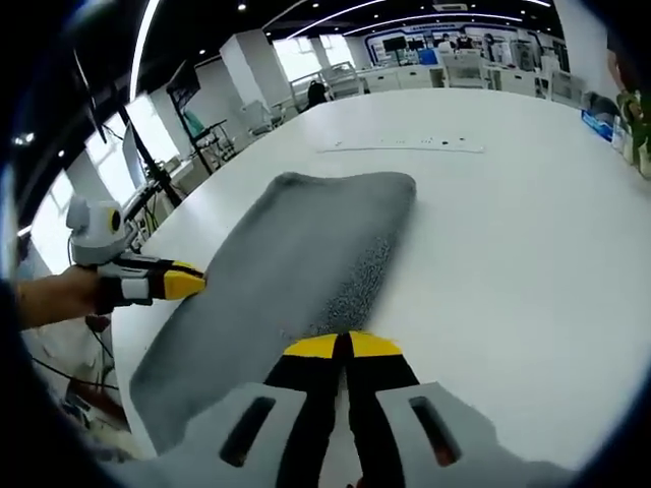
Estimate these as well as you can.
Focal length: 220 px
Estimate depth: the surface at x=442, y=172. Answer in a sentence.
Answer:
In this image, the depth of the surface at x=442, y=172 is roughly 22.6 cm.
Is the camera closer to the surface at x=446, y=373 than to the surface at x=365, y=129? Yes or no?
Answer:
yes
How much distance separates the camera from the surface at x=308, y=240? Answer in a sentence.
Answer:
Measured from the camera, the surface at x=308, y=240 is 18.2 cm away.
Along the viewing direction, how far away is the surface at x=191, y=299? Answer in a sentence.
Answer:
From the viewpoint of this photo, the surface at x=191, y=299 is 18.1 cm away.
